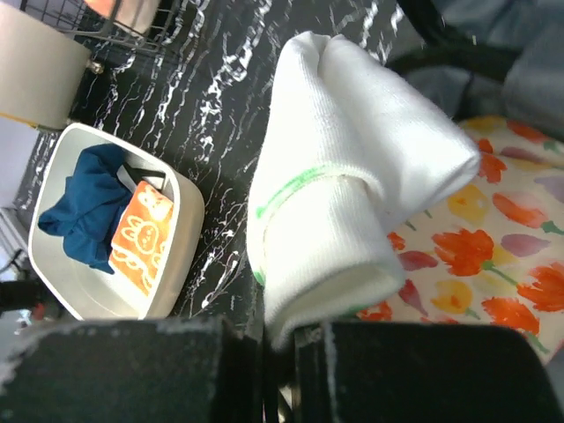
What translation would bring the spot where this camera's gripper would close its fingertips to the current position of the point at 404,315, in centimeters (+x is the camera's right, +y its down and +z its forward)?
(10.3, 6.6, 14.3)

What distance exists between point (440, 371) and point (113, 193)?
56.9 centimetres

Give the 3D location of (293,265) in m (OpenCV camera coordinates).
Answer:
(0.002, 0.013, 0.088)

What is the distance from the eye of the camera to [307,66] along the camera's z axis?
144 millimetres

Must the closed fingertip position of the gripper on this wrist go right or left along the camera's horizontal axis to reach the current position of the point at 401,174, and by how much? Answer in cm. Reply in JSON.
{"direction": "right", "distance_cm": 4.0}

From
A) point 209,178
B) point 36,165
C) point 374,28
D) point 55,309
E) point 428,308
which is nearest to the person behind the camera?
point 428,308

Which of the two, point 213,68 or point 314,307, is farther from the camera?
point 213,68

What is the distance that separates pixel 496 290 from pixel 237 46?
0.472m

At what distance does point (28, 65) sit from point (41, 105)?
6.9 centimetres

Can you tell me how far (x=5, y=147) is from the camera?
82.1 cm

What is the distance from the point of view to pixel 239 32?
52.5 cm

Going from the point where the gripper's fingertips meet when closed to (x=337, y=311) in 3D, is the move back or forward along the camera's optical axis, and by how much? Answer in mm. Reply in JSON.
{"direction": "back", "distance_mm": 66}

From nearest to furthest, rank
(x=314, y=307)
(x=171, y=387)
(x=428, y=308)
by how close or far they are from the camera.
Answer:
(x=171, y=387) → (x=314, y=307) → (x=428, y=308)

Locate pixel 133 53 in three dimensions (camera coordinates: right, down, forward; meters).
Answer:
(-0.292, -0.312, 0.658)

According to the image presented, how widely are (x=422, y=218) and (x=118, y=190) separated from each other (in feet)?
1.475

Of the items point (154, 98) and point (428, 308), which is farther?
point (154, 98)

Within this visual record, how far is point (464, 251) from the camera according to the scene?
277 mm

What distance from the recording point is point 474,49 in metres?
0.254

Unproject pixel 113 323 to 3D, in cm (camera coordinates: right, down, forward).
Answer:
(-1.8, 1.1, 3.5)

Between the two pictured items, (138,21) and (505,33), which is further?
(138,21)

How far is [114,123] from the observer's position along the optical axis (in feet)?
2.189

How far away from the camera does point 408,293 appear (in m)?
0.296

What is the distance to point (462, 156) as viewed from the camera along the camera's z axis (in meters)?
0.107

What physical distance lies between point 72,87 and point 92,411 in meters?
0.796

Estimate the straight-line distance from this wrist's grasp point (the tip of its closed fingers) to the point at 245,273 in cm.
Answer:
33.2

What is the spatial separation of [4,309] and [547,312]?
33.64 inches

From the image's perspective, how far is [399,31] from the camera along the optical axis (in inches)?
15.64
